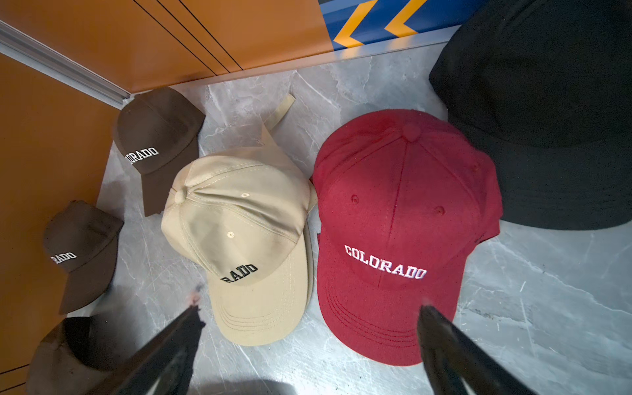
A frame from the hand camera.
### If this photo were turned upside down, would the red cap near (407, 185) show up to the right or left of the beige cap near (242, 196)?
Left.

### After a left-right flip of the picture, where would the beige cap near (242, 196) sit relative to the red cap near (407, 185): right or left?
Right.

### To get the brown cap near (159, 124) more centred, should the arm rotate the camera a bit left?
Yes.

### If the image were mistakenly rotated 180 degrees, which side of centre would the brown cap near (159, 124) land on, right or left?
Right.

